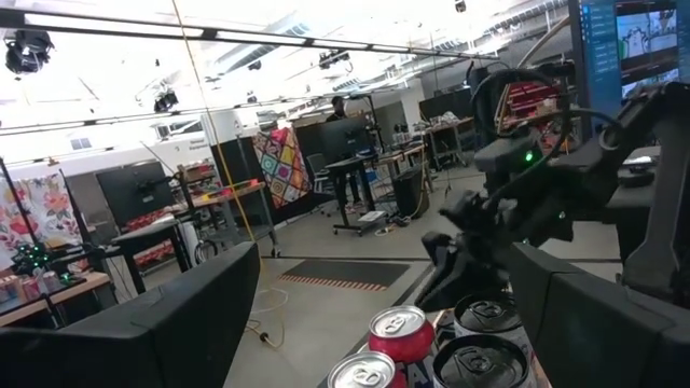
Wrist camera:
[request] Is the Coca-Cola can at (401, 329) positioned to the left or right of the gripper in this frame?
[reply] Right
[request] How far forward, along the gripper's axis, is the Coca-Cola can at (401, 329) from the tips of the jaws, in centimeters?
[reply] 16.1 cm
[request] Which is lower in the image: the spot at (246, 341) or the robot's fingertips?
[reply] The spot at (246, 341)
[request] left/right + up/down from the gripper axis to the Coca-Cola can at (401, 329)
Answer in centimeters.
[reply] 3.8 cm right; 16.6 cm down
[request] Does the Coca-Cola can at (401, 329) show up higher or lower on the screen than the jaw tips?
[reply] Lower
